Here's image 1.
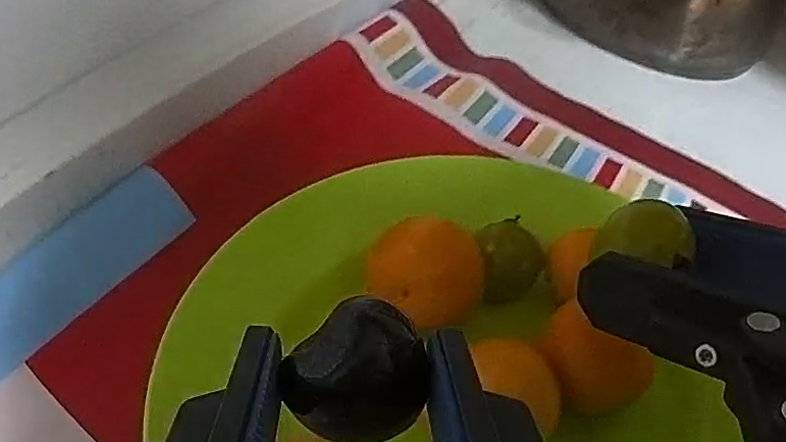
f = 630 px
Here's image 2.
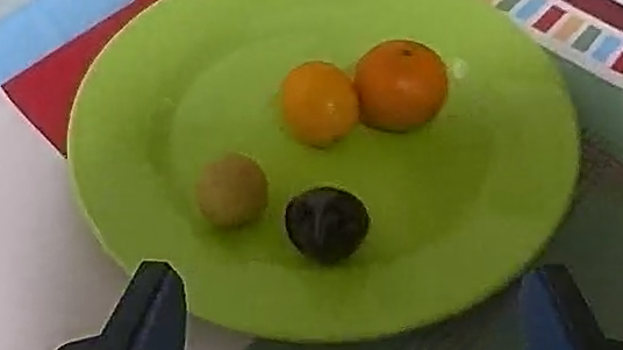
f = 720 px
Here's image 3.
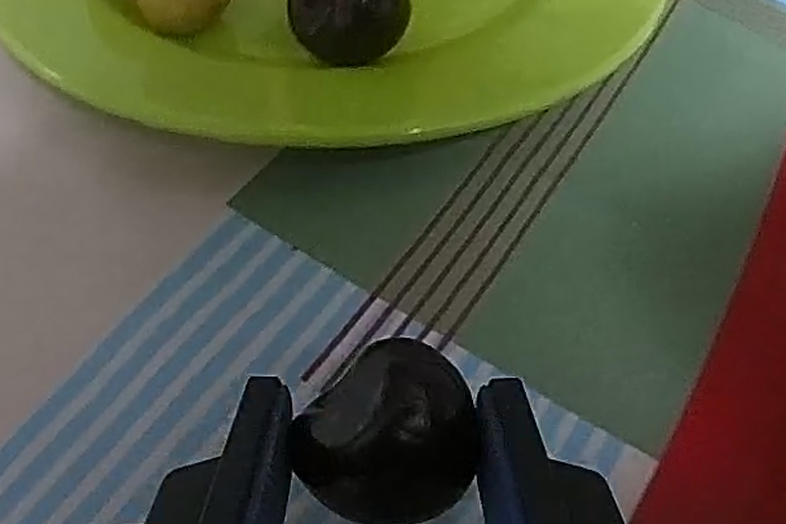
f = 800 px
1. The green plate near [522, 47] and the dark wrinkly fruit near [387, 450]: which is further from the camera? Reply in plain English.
Of the pair the green plate near [522, 47] and the dark wrinkly fruit near [387, 450], the one farther out is the green plate.
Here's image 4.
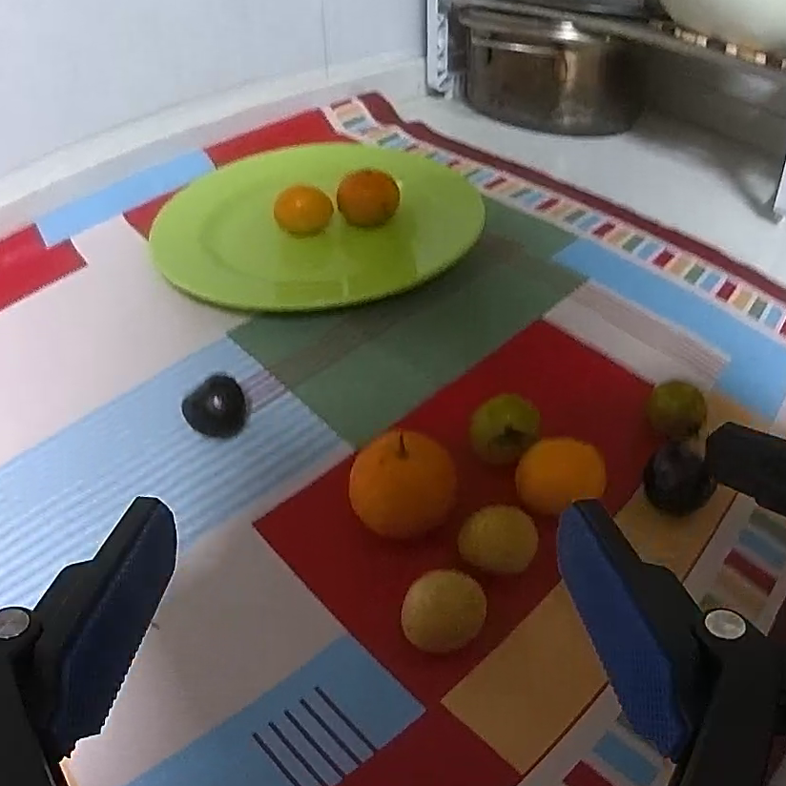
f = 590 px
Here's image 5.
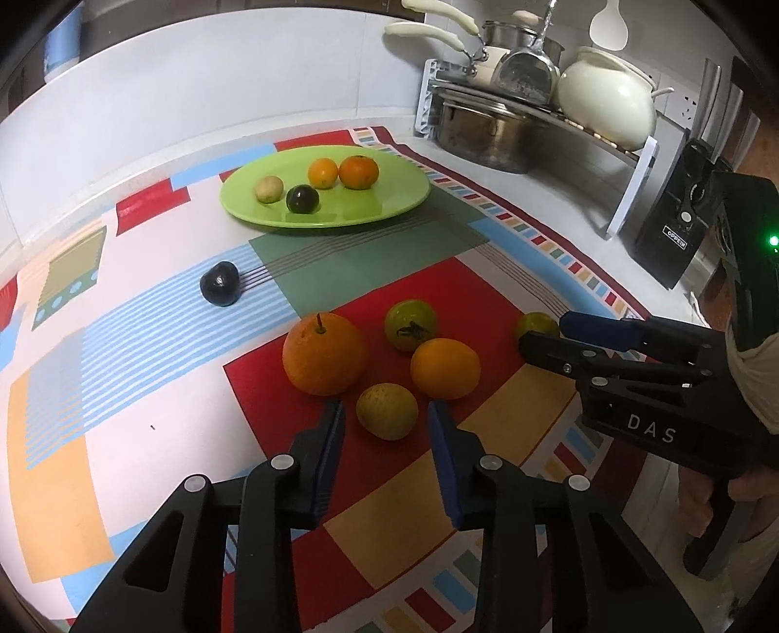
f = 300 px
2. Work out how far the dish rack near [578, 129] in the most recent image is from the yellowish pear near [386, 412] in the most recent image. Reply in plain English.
In the real scene, the dish rack near [578, 129] in the most recent image and the yellowish pear near [386, 412] in the most recent image are separated by 414 mm, point to point.
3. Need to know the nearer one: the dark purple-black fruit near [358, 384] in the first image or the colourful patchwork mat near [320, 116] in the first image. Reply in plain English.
When the dark purple-black fruit near [358, 384] in the first image and the colourful patchwork mat near [320, 116] in the first image are compared by distance to the camera, the closer is the dark purple-black fruit.
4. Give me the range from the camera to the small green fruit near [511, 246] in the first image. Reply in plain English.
The z-distance from the camera to the small green fruit near [511, 246] in the first image is 218 mm.
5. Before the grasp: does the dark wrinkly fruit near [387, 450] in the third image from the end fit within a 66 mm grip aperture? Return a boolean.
true
